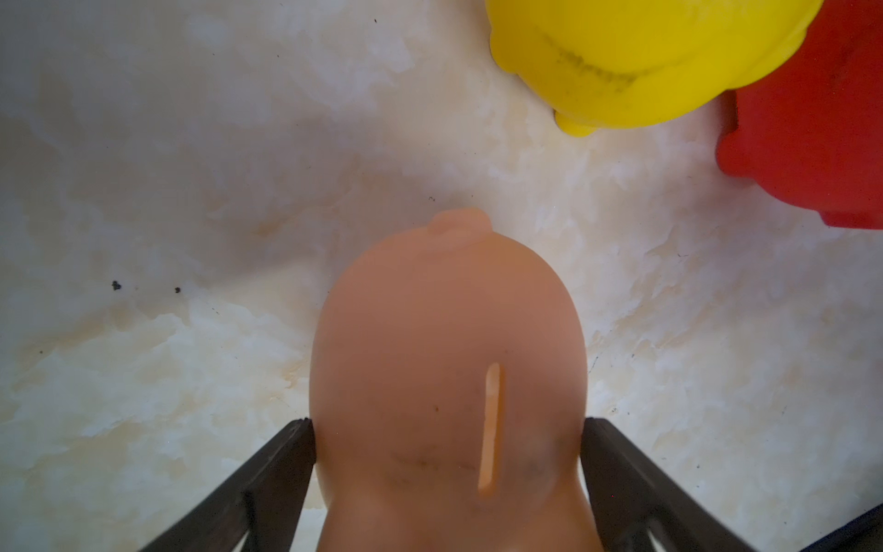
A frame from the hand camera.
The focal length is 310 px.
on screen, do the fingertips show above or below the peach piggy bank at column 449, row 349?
below
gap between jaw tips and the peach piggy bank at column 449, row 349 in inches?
1.3
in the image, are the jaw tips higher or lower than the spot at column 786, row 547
higher
